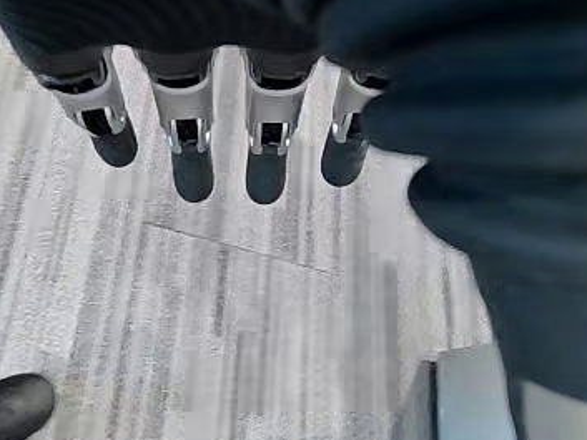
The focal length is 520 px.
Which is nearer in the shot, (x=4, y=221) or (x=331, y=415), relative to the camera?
(x=4, y=221)

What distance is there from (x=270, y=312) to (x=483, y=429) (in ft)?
0.974

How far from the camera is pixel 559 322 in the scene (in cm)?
6.9

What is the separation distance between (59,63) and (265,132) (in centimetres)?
7.1

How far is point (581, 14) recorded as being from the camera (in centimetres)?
5.2

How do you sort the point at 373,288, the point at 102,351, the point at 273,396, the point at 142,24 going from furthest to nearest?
the point at 373,288 > the point at 273,396 > the point at 102,351 > the point at 142,24

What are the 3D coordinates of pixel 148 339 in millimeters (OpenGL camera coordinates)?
(-166, -138, -574)

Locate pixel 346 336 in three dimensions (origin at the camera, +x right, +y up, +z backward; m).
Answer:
(0.073, -0.162, -0.714)

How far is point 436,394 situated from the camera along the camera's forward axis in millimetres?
720

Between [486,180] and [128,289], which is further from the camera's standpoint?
[128,289]

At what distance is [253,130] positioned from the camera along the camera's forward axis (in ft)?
0.508

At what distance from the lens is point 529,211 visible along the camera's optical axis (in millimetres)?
65

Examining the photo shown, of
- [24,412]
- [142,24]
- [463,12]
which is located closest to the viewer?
[463,12]

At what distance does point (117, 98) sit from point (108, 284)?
47.4cm

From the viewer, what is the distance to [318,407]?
2.144 ft

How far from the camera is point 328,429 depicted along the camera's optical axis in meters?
0.651

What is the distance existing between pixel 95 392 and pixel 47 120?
1.045 ft

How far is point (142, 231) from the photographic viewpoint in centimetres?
60.9

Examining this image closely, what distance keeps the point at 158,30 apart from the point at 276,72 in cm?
3.8

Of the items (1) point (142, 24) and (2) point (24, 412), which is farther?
(2) point (24, 412)

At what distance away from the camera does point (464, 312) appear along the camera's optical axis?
851 mm

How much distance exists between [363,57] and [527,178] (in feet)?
0.082

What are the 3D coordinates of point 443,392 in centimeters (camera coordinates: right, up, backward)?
(20.1, -23.6, -70.7)
